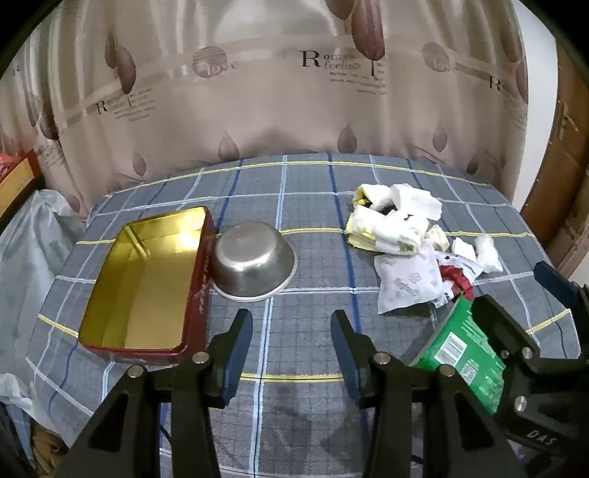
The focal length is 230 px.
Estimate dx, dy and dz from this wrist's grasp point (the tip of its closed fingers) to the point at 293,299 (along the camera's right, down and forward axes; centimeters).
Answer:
(0.4, 2.1, 13.8)

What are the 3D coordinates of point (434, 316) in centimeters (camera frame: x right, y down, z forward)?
(18.0, 7.9, 23.3)

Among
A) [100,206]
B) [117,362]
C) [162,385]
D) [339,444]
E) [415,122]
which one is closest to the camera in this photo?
[162,385]

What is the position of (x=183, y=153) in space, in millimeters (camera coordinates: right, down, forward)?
(-271, -253, 486)

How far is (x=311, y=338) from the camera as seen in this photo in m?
0.231

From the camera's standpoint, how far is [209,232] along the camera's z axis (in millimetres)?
319

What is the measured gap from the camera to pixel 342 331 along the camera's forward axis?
0.309ft

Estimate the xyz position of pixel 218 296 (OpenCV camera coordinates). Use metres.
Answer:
(-0.092, 0.055, 0.277)

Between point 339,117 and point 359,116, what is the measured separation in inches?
1.77

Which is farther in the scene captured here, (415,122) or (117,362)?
(415,122)

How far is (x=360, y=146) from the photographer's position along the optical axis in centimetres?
48.4

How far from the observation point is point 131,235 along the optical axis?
1.101ft

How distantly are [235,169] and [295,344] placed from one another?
16.39 inches

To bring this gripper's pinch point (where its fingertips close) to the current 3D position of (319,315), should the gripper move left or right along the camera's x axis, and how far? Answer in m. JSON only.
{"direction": "right", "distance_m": 0.033}

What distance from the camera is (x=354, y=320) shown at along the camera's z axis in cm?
24.3

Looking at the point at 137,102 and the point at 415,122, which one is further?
the point at 415,122

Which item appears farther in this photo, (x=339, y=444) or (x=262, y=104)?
(x=262, y=104)

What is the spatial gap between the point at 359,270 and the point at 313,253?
0.068 meters

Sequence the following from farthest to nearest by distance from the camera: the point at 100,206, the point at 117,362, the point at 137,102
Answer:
the point at 100,206 > the point at 137,102 > the point at 117,362

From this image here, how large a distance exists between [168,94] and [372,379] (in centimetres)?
57.3

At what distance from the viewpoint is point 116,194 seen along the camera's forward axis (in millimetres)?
517

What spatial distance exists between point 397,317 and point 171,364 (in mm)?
261

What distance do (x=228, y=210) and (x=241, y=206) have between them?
2.5 cm

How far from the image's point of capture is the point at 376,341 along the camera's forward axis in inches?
8.72

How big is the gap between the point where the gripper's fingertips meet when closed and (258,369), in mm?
122

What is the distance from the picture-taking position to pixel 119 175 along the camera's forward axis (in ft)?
1.712

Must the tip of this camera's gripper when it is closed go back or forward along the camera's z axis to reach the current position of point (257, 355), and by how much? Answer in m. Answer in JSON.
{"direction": "forward", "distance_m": 0.090}
